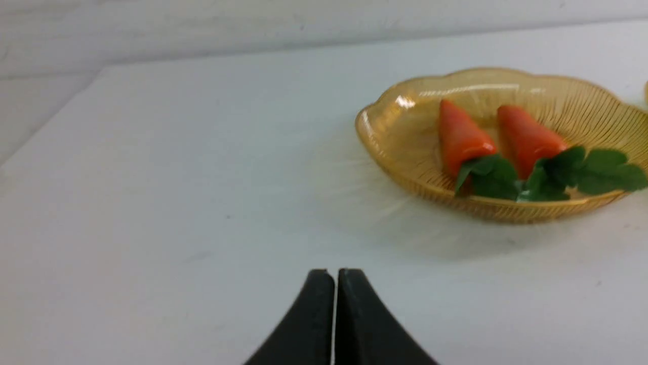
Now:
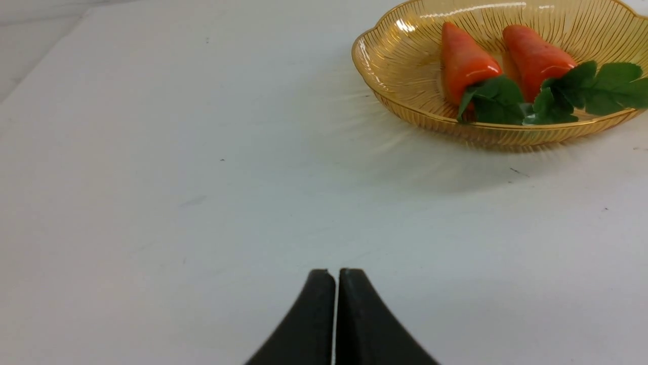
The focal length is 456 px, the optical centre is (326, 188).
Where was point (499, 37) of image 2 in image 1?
[493, 116]
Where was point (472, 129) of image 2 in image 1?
[469, 201]
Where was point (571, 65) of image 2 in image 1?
[561, 147]
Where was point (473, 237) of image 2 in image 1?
[471, 307]
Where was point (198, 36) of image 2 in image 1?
[208, 98]
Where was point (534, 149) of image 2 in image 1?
[530, 222]
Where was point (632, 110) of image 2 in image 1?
[620, 192]
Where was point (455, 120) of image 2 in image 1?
[453, 193]
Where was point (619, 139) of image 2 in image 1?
[609, 217]
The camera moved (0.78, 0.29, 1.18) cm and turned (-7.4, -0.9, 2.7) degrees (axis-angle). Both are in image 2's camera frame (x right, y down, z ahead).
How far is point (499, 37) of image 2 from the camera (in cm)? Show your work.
Same point in image 1: (493, 116)
Lens distortion: small
With the camera's turn undone = (493, 116) rotated by (7.4, 0.9, -2.7) degrees = (501, 45)
Parallax in y = 45 - 37 = 8 px, too small to triangulate
Estimated depth ≈ 44.6 cm
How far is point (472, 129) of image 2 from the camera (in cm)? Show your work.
Same point in image 1: (469, 201)
Lens distortion: small
With the camera's turn undone = (469, 201) rotated by (7.4, 0.9, -2.7) degrees = (477, 135)
Parallax in y = 135 - 129 = 6 px, too small to triangulate
Estimated depth ≈ 31.1 cm
